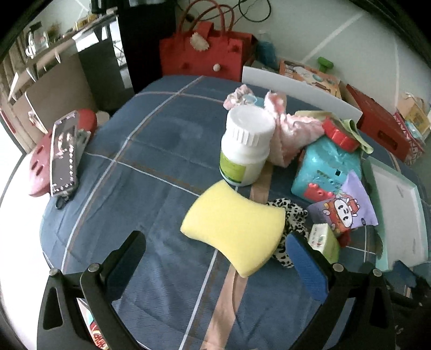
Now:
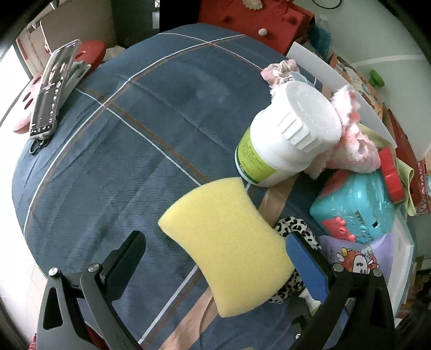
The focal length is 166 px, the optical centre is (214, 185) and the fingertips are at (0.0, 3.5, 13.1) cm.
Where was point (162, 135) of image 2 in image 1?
[166, 172]
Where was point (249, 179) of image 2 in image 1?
[234, 183]
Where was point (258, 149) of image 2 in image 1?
[229, 157]
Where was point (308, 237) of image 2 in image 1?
[294, 207]
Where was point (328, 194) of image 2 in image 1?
[298, 172]
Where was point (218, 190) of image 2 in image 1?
[212, 193]
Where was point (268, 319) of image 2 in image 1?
[290, 286]
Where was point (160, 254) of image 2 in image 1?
[186, 252]
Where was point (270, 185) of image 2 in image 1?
[251, 182]
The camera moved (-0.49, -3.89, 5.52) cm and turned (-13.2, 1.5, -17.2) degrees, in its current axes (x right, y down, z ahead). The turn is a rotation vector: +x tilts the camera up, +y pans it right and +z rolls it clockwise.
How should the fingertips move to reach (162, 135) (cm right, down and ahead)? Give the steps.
Same point in image 1: (166, 172)
Lens distortion: too large to triangulate
Estimated depth ≈ 15.9 cm
Right of the camera ≈ -5.3 cm
Down from the camera ≈ -5.1 cm
Offset = (right, down, depth) − fingertips = (-5.3, -5.1, 15.9) − (0.0, 3.5, 13.1) = (-5.3, -8.6, 2.8) cm
Would closing now pinch that exact spot? no
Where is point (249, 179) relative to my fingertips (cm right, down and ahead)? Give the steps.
Same point in image 1: (234, 183)
Lens distortion: small
With the camera's turn undone = (234, 183) rotated by (13.2, -1.5, 17.2) degrees = (236, 150)
Shift in y = 150 − 179 = -29 px
Pixels from centre = 150 − 185 = -35 px
Depth = (focal length × move down − pixels from centre × move ahead) ÷ shift = (166 × (-3.89) − (-35) × 5.52) ÷ (-29) = (-645.74 − (-193.2)) ÷ (-29) = -452.54 ÷ (-29) = 15.6 cm
Right of the camera = (x − centre x) × depth ÷ focal length = (249 − 214) × 15.6 ÷ 166 = 3.3 cm
Down from the camera = (y − centre y) × depth ÷ focal length = (179 − 185) × 15.6 ÷ 166 = -0.6 cm
Offset = (right, down, depth) − fingertips = (3.3, -0.6, 15.6) − (0.0, 3.5, 13.1) = (3.3, -4.1, 2.5) cm
Would closing now pinch that exact spot? no
